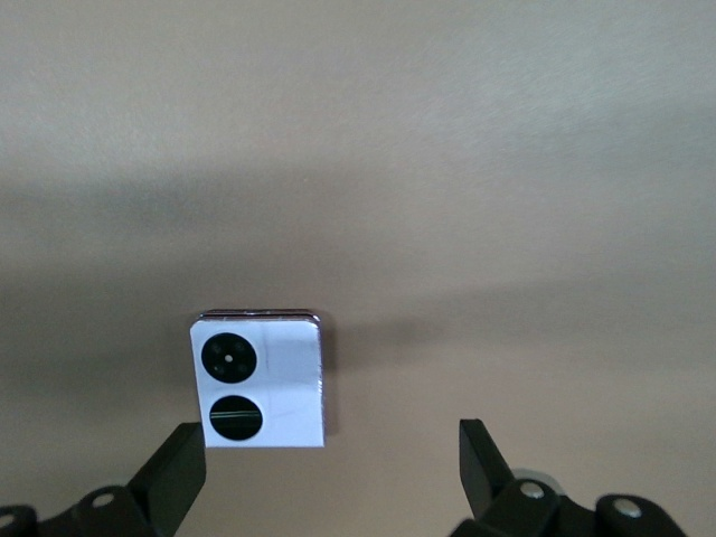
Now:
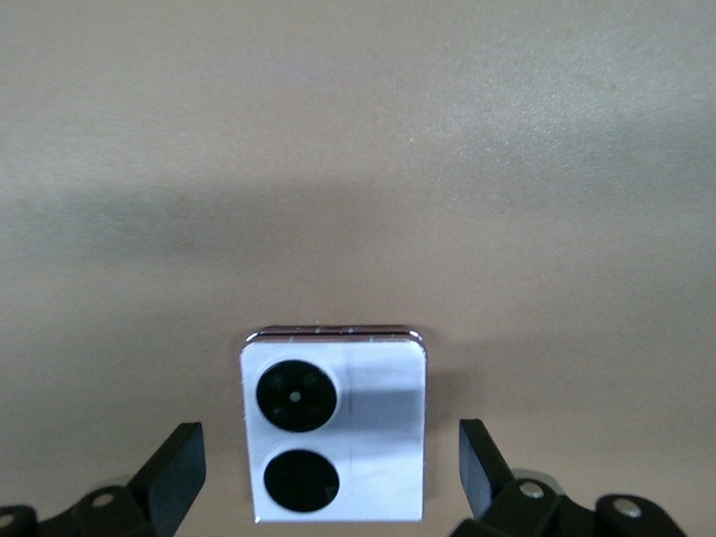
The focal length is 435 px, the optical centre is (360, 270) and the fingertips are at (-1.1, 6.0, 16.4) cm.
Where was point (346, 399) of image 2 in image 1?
[263, 360]
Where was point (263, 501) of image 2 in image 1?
[210, 432]
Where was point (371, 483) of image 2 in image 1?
[285, 420]
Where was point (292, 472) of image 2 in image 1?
[229, 411]
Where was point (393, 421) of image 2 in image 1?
[297, 376]
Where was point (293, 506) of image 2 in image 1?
[231, 436]
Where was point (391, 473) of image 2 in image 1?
[298, 413]
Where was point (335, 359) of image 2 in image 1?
[254, 333]
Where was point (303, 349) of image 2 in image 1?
[233, 325]
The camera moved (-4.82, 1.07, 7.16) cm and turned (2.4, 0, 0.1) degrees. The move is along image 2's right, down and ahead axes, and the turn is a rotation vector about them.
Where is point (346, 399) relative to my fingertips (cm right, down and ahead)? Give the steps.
Same point in image 1: (263, 360)
Lens distortion: small
Corrected for the turn = (263, 360) rotated by (-2.4, 0, -0.1) degrees = (262, 379)
Disparity in x = 262 − 346 = -84 px
Pixels from centre = 262 − 360 = -98 px
Depth = (focal length × move right − pixels from centre × move ahead) / disparity = (435 × (-4.82) − (-98) × 7.16) / (-84) = (-2096.7 − (-701.68)) / (-84) = -1395.02 / (-84) = 16.6 cm
Right of the camera = (x − centre x) × depth / focal length = (346 − 360) × 16.6 / 435 = -0.5 cm
Down from the camera = (y − centre y) × depth / focal length = (399 − 270) × 16.6 / 435 = 4.9 cm
From the fingertips = (right, down, depth) − fingertips = (-0.5, 4.9, 16.6) − (-1.1, 6.0, 16.4) = (0.6, -1.1, 0.2) cm
Is that point where the fingertips would close? yes
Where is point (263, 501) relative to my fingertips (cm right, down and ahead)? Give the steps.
Same point in image 1: (210, 432)
Lens distortion: small
Corrected for the turn = (210, 432) rotated by (-2.4, 0, -0.1) degrees = (208, 453)
Disparity in x = 208 − 263 = -55 px
Pixels from centre = 208 − 360 = -152 px
Depth = (focal length × move right − pixels from centre × move ahead) / disparity = (435 × (-4.82) − (-152) × 7.16) / (-55) = (-2096.7 − (-1088.32)) / (-55) = -1008.38 / (-55) = 18.3 cm
Right of the camera ≈ -4.2 cm
Down from the camera ≈ 9.8 cm
From the fingertips = (right, down, depth) − fingertips = (-4.2, 9.8, 18.3) − (-1.1, 6.0, 16.4) = (-3.1, 3.8, 1.9) cm
Is that point where the fingertips would close? no
